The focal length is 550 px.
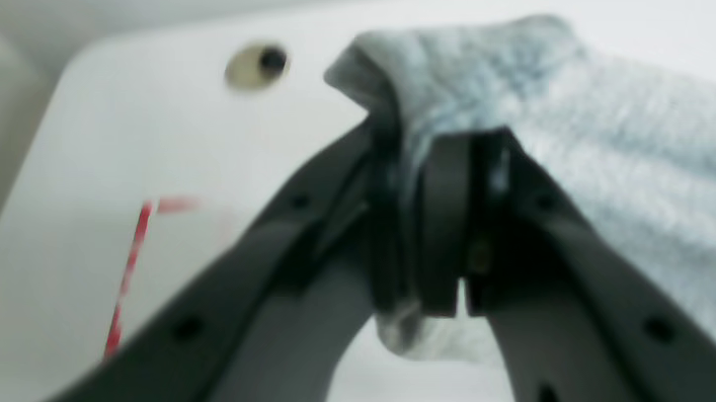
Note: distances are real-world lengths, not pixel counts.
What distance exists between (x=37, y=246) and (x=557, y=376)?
20.57 inches

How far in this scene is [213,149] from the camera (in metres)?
0.51

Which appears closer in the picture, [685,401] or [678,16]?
[685,401]

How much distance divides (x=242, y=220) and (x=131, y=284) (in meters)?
0.10

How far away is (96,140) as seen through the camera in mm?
552

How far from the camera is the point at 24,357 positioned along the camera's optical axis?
0.46 m

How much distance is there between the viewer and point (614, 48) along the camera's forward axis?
1.408 feet

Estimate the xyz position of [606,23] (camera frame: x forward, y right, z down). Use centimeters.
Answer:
(44.3, 21.5, -15.4)

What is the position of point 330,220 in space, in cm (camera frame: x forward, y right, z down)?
(8.7, -0.4, 0.3)

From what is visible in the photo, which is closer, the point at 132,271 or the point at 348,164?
the point at 348,164

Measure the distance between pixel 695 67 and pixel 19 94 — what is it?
798mm

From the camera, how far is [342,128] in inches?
18.72

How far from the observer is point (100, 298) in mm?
463

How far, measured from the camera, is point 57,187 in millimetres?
535

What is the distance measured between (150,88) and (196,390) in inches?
22.04

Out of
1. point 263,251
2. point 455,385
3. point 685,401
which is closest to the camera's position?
point 685,401

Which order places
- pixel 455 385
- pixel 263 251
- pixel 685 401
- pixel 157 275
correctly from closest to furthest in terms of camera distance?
1. pixel 685 401
2. pixel 263 251
3. pixel 455 385
4. pixel 157 275

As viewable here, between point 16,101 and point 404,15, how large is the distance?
1.788 ft

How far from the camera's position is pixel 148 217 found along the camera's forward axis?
19.29 inches

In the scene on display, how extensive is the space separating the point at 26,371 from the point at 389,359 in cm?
27.6

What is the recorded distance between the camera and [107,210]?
0.51 meters

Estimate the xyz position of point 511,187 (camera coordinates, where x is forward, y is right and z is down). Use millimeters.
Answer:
(91, 26, -2)

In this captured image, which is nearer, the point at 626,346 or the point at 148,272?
the point at 626,346
